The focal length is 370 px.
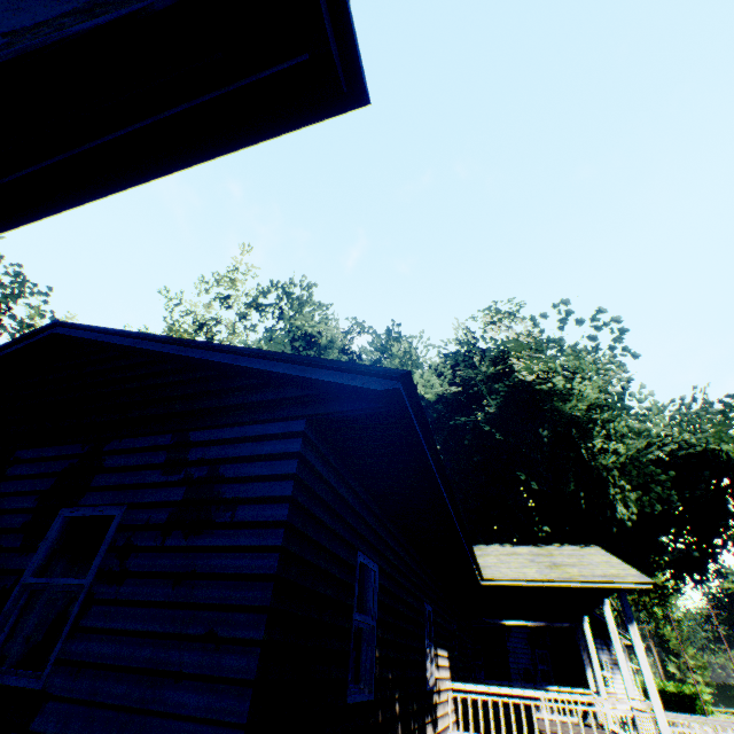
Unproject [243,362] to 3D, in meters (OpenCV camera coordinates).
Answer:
(-1.46, -0.05, 4.34)

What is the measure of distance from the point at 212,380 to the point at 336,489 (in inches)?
90.2

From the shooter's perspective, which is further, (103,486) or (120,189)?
(103,486)

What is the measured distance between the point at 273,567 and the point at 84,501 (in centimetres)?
286

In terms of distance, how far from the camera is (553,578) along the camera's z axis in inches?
406

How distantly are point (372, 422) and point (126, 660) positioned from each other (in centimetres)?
303

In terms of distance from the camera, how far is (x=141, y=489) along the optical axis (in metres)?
4.30

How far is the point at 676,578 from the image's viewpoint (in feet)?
57.4

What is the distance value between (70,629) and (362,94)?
5.02 m

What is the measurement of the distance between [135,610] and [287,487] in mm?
1719

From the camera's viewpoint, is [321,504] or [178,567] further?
[321,504]

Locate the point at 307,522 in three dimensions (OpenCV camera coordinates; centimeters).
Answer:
(-63, 166, 391)

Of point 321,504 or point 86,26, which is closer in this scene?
point 86,26

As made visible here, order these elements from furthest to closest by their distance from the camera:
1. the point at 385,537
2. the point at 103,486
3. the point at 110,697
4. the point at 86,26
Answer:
the point at 385,537 → the point at 103,486 → the point at 110,697 → the point at 86,26

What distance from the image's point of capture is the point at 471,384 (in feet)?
70.0

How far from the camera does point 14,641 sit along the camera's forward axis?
30.2 feet

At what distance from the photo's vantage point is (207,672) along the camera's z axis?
2.91 metres

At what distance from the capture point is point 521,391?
61.6ft

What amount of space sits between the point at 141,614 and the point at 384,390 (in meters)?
3.03

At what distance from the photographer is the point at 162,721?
110 inches

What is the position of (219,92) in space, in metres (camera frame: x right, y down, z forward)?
(-0.70, -1.31, 1.75)

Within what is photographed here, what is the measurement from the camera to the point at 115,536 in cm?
400

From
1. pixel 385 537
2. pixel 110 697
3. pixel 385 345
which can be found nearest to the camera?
pixel 110 697
